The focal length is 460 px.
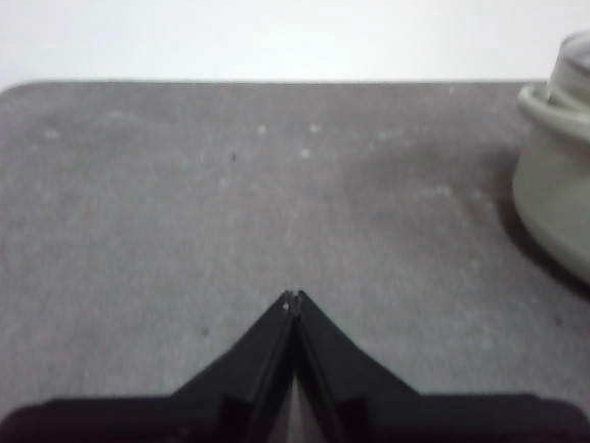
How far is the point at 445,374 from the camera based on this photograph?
10.40 inches

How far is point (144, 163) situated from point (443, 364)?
1.114 ft

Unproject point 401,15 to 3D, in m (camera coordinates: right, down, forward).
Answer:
(0.157, -0.305, 0.687)

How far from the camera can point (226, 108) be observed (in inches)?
24.00

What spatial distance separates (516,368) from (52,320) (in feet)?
0.914

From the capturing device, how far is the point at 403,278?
33.2 centimetres

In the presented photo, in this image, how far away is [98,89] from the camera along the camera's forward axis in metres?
0.665

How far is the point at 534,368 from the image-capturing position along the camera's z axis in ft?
0.884

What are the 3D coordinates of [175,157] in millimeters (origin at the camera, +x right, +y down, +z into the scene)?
(-124, -67, 482)

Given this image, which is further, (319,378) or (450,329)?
(450,329)

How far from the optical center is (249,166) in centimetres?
46.8

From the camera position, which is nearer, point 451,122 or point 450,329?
point 450,329

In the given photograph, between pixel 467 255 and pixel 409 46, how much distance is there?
46.5cm

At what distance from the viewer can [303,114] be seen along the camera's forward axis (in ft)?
1.955

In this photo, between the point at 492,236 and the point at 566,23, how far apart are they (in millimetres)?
524

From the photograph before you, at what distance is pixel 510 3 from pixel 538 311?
56.2 cm

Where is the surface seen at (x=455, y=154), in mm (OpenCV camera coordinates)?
(173, -73, 503)

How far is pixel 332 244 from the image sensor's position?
0.363 metres

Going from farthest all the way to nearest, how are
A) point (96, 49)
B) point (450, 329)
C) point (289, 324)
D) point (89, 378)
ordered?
point (96, 49), point (450, 329), point (89, 378), point (289, 324)

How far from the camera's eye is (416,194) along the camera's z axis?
0.431 meters

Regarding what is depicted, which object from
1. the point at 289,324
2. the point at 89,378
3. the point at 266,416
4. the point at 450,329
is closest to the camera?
the point at 266,416

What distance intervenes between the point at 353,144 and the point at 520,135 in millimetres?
203

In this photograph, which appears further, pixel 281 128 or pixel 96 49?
pixel 96 49
